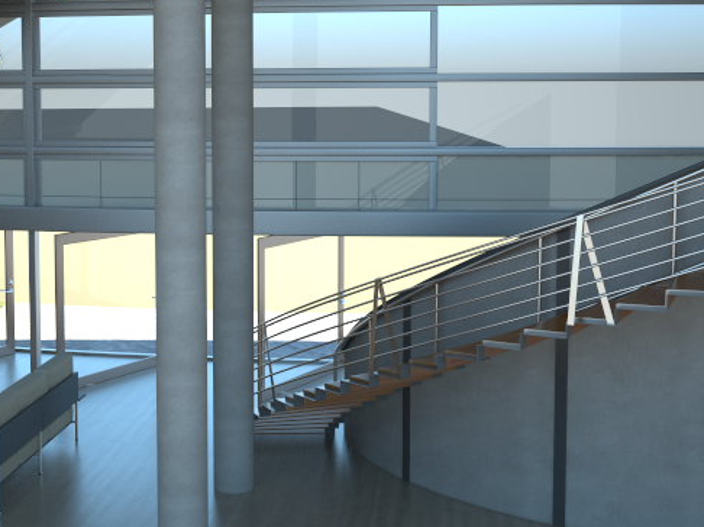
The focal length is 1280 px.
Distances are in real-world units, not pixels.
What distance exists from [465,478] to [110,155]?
6469 millimetres

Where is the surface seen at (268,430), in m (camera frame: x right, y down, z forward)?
(-0.91, 1.81, 13.96)

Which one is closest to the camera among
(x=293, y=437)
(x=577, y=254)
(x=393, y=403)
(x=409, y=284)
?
(x=577, y=254)

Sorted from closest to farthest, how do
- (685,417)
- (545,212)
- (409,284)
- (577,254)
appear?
(577,254) → (685,417) → (545,212) → (409,284)

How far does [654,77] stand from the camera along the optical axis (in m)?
15.4

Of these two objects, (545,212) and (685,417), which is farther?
(545,212)

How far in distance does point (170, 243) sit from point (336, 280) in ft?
25.8

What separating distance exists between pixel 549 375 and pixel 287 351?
17.8 ft

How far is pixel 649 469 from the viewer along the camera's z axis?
10.8 metres

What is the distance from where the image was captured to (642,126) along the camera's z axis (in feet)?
51.0

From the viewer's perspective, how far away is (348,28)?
15.3m

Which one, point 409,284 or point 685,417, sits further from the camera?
point 409,284

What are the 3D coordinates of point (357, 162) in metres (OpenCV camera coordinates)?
(0.06, -1.21, 15.46)

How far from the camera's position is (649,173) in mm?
15632

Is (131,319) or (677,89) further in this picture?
(131,319)

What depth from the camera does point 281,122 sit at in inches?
608

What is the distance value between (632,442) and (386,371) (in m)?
2.08

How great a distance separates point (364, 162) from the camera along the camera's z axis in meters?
15.5

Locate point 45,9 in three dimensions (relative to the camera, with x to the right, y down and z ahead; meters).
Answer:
(-3.78, -3.14, 15.51)

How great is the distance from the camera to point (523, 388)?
1123cm

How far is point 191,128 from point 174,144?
0.56ft

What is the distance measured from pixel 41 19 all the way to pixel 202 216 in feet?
24.2

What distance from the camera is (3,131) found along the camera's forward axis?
15880mm
